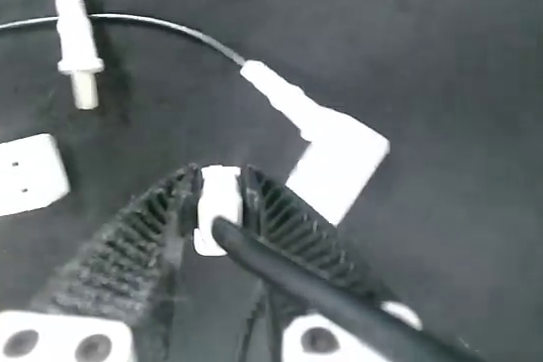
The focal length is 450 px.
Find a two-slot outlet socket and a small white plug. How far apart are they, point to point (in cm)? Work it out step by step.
Two-slot outlet socket: at (1, 179), depth ≈ 19.6 cm
Small white plug: at (220, 198), depth ≈ 12.0 cm
Gap in the image plane ≈ 9.9 cm
Depth gap = 19.6 − 12.0 = 7.6 cm
Straight-line distance = √(gap in the image plane² + depth gap²) = √(9.9² + 7.6²) = 12.5 cm
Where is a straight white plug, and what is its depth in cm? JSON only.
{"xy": [71, 40], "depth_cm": 18.0}
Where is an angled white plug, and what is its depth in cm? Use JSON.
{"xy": [334, 158], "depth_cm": 16.8}
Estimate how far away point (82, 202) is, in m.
0.207
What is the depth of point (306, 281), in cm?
8.4
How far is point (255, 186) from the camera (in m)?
0.122
